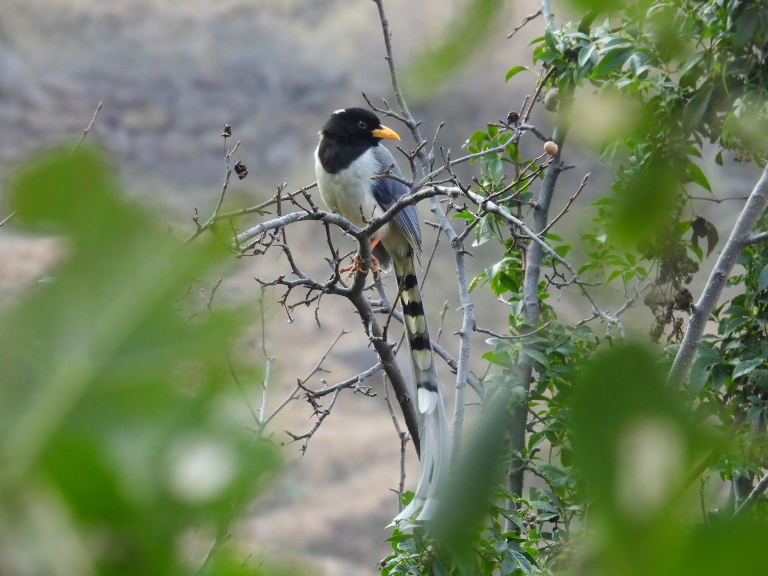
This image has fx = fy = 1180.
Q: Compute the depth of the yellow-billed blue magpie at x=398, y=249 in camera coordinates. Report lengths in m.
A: 1.681 metres
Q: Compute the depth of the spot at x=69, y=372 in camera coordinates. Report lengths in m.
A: 0.628 metres
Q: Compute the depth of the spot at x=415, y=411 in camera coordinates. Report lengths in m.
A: 1.487 metres
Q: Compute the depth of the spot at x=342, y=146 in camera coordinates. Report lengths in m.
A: 1.675 metres
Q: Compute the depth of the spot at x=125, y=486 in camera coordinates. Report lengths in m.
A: 0.629 metres
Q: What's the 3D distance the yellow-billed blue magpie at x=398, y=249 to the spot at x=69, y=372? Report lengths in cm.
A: 107.5 centimetres
